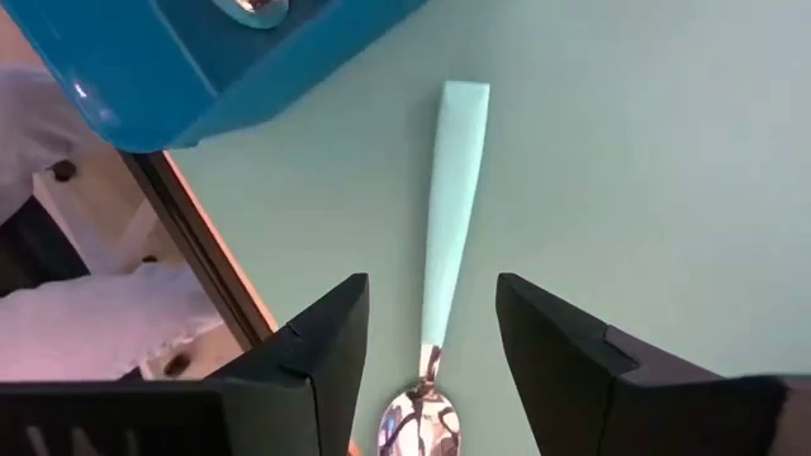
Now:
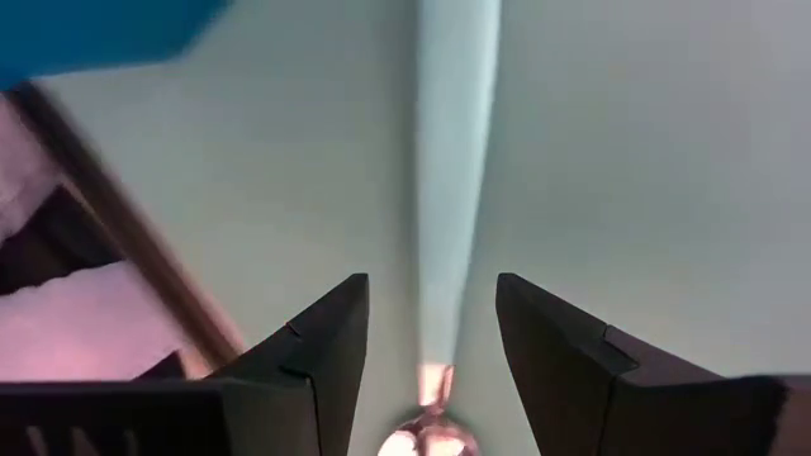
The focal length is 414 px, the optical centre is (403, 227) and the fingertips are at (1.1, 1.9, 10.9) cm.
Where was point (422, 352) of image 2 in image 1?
[421, 335]
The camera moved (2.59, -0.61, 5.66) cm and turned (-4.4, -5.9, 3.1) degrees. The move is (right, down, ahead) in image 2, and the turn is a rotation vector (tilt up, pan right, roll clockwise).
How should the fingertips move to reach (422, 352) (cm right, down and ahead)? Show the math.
In image 1: (421, 335)
Lens distortion: small
With the camera's turn undone = (421, 335) rotated by (4.4, 5.9, -3.1) degrees = (468, 300)
Parallax in y = 300 - 352 = -52 px
Pixels from centre = 300 - 227 = 73 px
Depth = (focal length * move down - pixels from centre * move ahead) / parallax = (414 * (-0.61) - 73 * 5.66) / (-52) = (-252.54 - 413.18) / (-52) = -665.72 / (-52) = 12.8 cm
Right of the camera = (x - centre x) * depth / focal length = (422 - 403) * 12.8 / 414 = 0.6 cm
Down from the camera = (y - centre y) * depth / focal length = (352 - 227) * 12.8 / 414 = 3.9 cm
Offset = (right, down, depth) - fingertips = (0.6, 3.9, 12.8) - (1.1, 1.9, 10.9) = (-0.5, 2.0, 1.9) cm
Between the fingers? no
